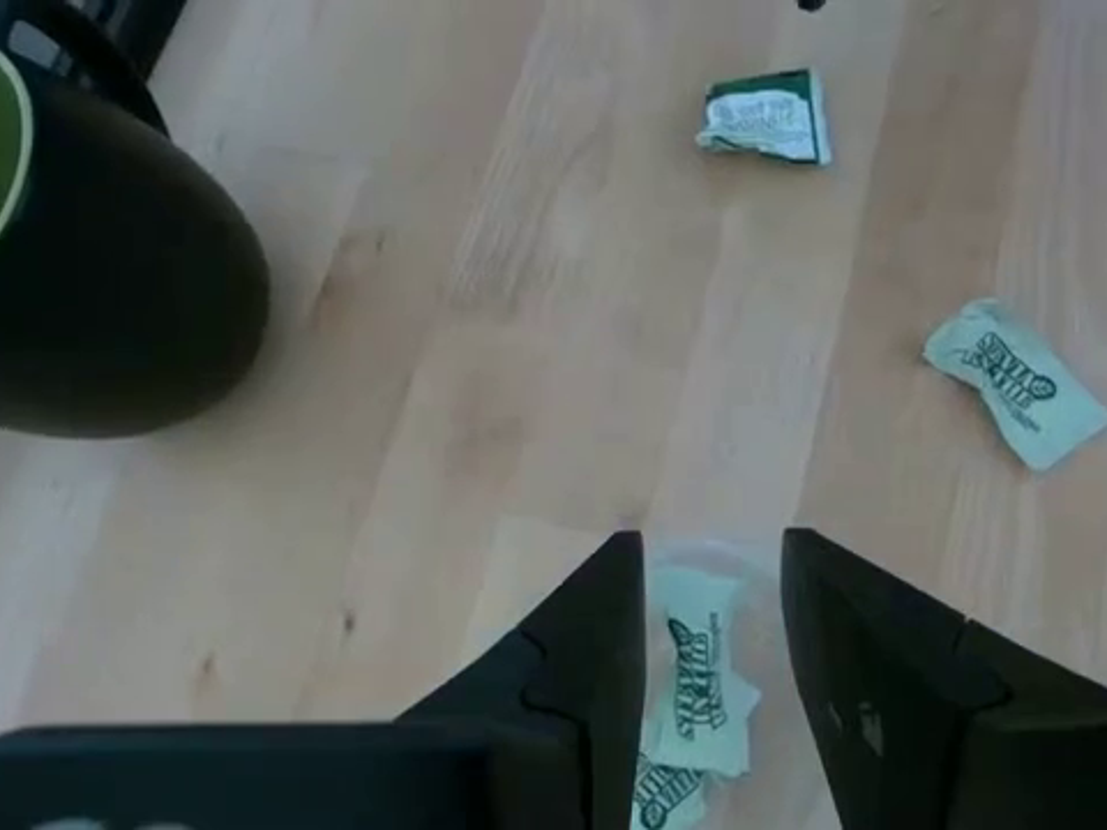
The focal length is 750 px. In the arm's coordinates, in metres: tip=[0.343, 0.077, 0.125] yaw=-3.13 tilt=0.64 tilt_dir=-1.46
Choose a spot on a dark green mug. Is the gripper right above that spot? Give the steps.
Dark green mug: pixel (56, 231)
Spot straight below the gripper: (705, 600)
Error right in the picture ≈ -0.156 m
Error up in the picture ≈ 0.085 m
Picture right, in the arm's axes = (cos(yaw), sin(yaw)) = (cos(-3.13), sin(-3.13)) = (-1.000, -0.012)
Picture up, in the arm's axes = (-sin(yaw), cos(yaw)) = (0.012, -1.000)
Move = error right · picture right + error up · picture up = -0.156 · (-1.000, -0.012) + 0.085 · (0.012, -1.000) = (0.157, -0.083) m
Goal = tip + move = (0.343, 0.077) + (0.157, -0.083) = (0.500, -0.006) m
Length of the move = √(0.157² + (-0.083)²) = 0.178 m
Lined up (within 0.02 m)? 0.178 ≥ 0.02, so no
